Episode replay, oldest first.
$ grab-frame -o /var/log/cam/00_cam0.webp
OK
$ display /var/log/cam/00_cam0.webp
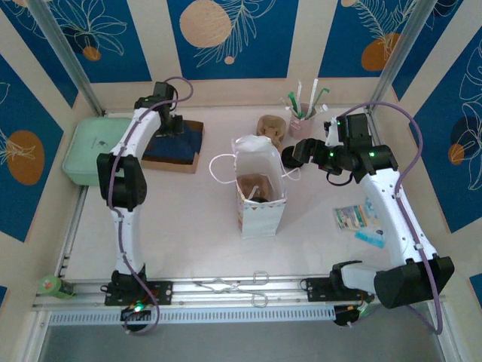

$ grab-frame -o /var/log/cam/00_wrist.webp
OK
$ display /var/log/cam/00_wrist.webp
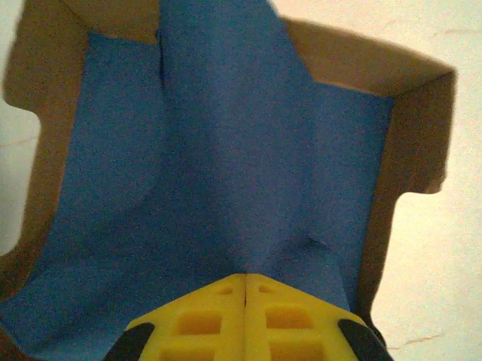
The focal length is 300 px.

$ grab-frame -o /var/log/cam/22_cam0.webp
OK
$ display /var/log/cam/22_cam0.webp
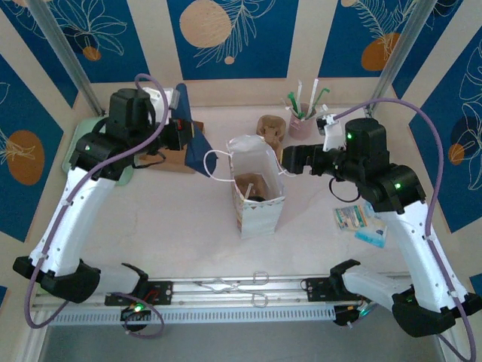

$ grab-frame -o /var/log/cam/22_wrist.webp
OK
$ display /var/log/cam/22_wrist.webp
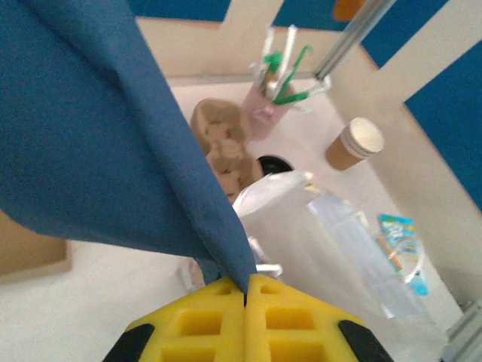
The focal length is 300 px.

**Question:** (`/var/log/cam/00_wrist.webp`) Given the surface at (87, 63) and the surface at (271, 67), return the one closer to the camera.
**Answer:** The surface at (271, 67).

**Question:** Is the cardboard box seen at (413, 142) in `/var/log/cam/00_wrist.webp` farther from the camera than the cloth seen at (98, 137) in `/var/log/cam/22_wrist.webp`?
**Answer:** Yes.

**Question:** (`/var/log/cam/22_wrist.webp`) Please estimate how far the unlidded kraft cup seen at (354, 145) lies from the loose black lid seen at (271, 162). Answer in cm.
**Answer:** 18.1 cm.

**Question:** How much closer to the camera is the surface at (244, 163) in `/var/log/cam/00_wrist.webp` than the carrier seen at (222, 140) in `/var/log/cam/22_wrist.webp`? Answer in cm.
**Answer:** 39.0 cm.

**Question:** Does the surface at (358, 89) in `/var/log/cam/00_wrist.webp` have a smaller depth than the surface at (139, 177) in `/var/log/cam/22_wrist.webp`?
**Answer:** No.

